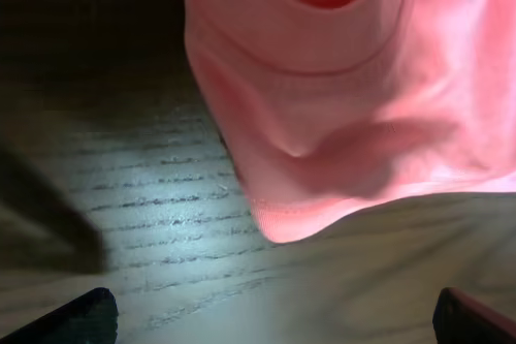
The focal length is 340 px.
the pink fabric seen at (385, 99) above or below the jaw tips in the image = above
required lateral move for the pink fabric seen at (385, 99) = right
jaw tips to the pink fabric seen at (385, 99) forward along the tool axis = 39 millimetres
